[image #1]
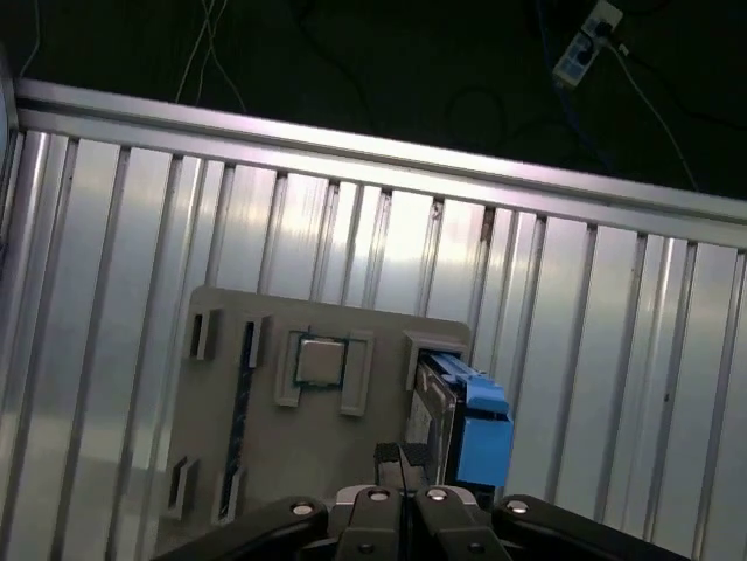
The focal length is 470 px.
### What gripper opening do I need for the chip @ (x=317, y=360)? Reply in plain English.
Probably around 3.2 centimeters.

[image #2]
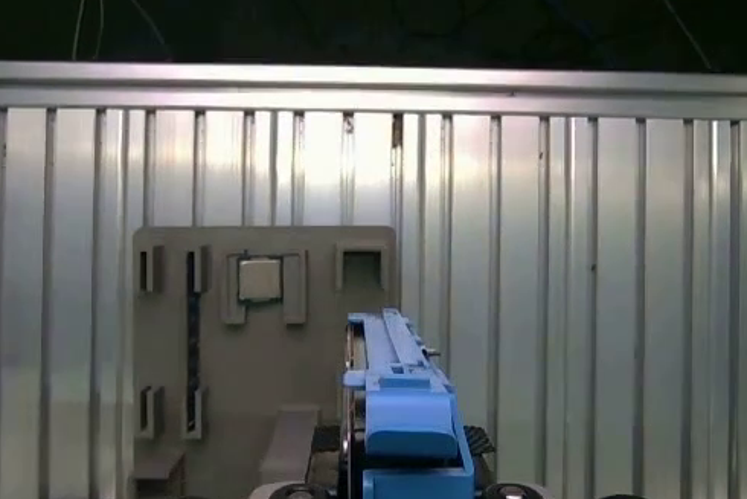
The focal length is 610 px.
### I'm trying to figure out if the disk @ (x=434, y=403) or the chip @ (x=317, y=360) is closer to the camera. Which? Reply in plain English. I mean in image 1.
The disk is in front.

